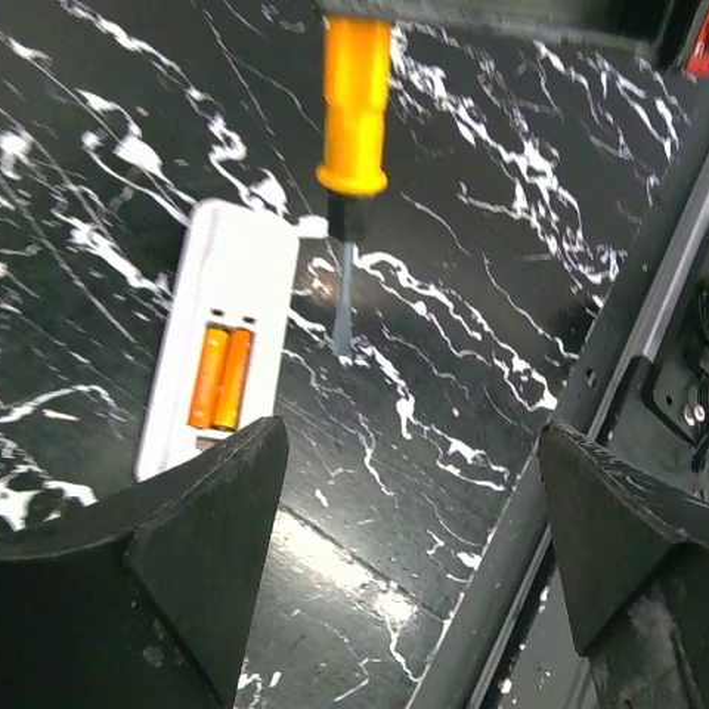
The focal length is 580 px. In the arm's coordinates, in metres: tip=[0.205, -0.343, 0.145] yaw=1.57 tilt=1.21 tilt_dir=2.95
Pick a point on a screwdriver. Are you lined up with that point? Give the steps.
Screwdriver: at (358, 62)
Spot straight below the gripper: (280, 478)
Offset right in the picture ≈ -0.029 m, ignoring height (the point only appears right of the landing spot because of the viewpoint)
Offset up in the picture ≈ 0.085 m
Picture right, in the arm's axes = (cos(yaw), sin(yaw)) = (cos(1.57), sin(1.57)) = (0.001, 1.000)
Picture up, in the arm's axes = (-sin(yaw), cos(yaw)) = (-1.000, 0.001)
Move = offset right × picture right + offset up × picture up = -0.029 × (0.001, 1.000) + 0.085 × (-1.000, 0.001) = (-0.085, -0.029) m
New position = tip + move = (0.205, -0.343) + (-0.085, -0.029) = (0.120, -0.372) m
Distance to move = √((-0.085)² + (-0.029)²) = 0.090 m
Lined up (within 0.02 m)? 0.090 ≥ 0.02, so no
